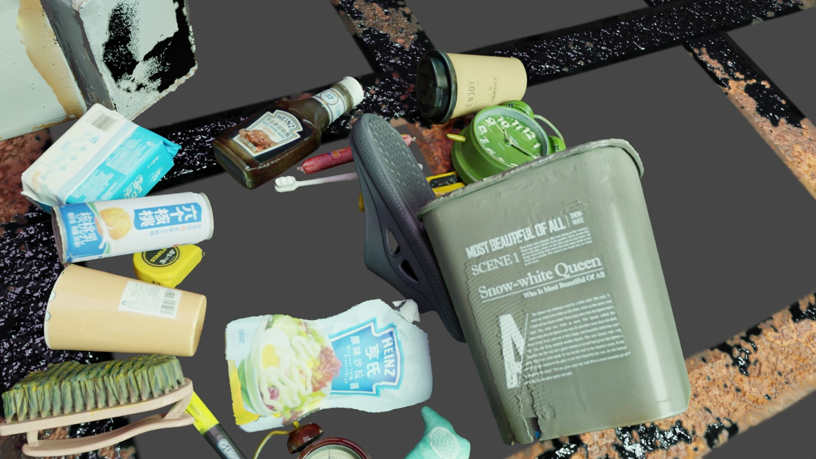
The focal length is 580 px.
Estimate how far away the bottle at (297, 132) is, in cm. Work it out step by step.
Opposite edges: (224, 169), (362, 86)
Physical size across the line of sight ≈ 19.2 cm
Size in pixels = √((362 - 224)² + (169 - 86)²) = 161 px
Distance = focal length × physical size / size in pixels = 580 × 19.2 / 161 = 69.2 cm
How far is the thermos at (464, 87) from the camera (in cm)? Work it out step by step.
Opposite edges: (415, 84), (524, 95)
Physical size across the line of sight ≈ 14.1 cm
Size in pixels = √((524 - 415)² + (95 - 84)²) = 110 px
Distance = focal length × physical size / size in pixels = 580 × 14.1 / 110 = 74.3 cm
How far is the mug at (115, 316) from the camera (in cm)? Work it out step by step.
Opposite edges: (47, 303), (199, 339)
Physical size across the line of sight ≈ 14.6 cm
Size in pixels = √((199 - 47)² + (339 - 303)²) = 156 px
Distance = focal length × physical size / size in pixels = 580 × 14.6 / 156 = 54.3 cm
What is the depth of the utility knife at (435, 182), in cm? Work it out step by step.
Opposite edges: (358, 202), (461, 180)
Physical size across the line of sight ≈ 12.6 cm
Size in pixels = √((461 - 358)² + (202 - 180)²) = 105 px
Distance = focal length × physical size / size in pixels = 580 × 12.6 / 105 = 69.6 cm
